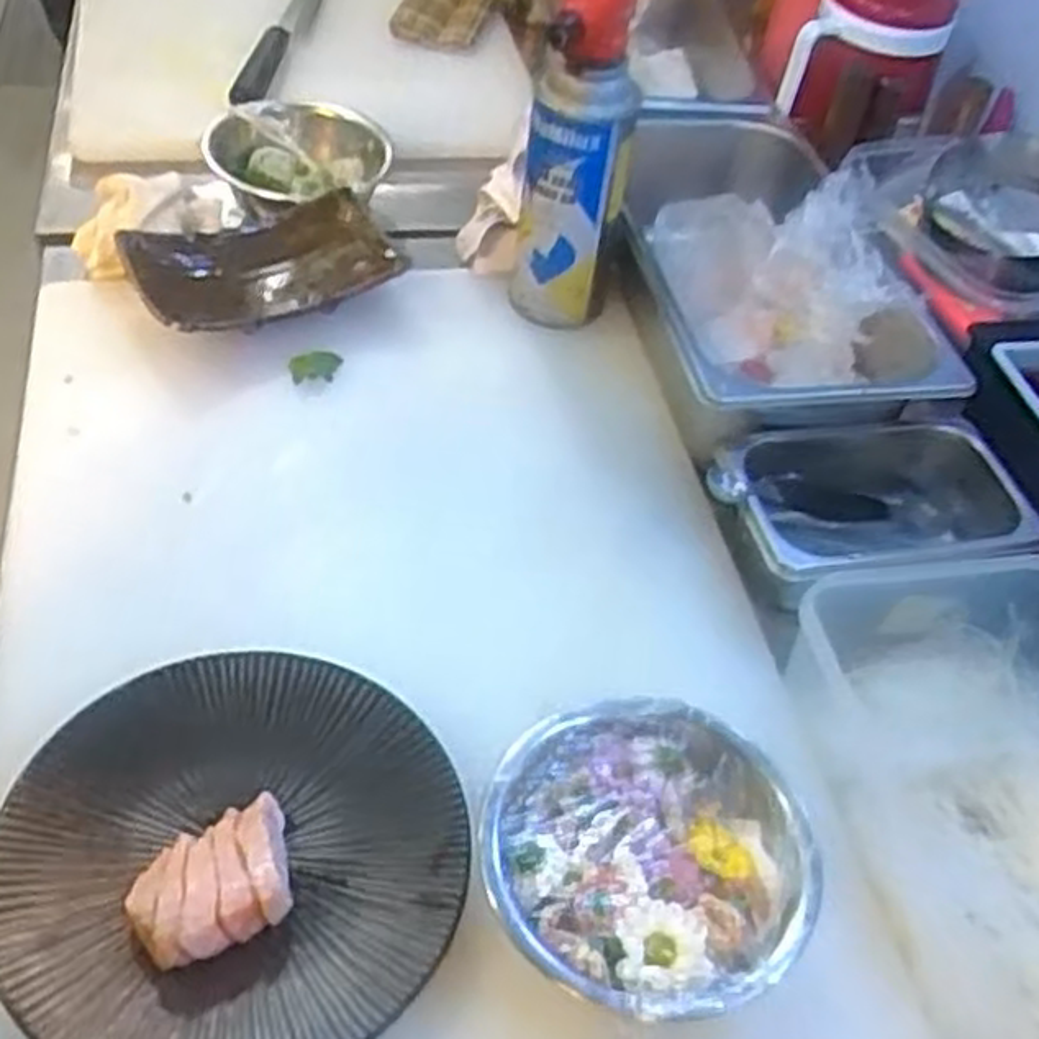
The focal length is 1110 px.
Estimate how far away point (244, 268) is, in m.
0.73
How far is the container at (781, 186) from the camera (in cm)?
77.1
